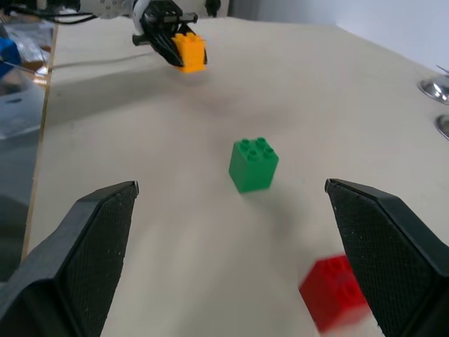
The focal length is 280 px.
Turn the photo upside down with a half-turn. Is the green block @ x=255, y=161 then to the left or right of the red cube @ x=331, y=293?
right
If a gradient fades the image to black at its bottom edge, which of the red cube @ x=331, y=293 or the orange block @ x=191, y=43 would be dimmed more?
the red cube
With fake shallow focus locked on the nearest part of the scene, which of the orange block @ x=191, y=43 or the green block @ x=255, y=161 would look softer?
the orange block
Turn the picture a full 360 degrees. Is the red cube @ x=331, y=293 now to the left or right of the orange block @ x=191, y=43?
right
